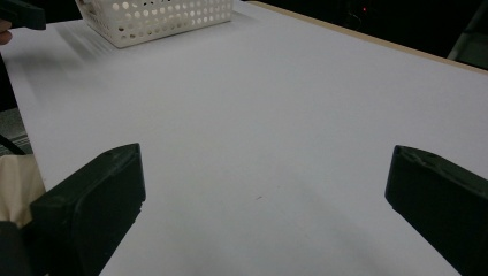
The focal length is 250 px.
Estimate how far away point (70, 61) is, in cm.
35.1
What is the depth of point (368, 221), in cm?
17.5
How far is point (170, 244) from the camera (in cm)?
15.9
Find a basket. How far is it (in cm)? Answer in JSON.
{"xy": [167, 18], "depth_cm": 41.1}
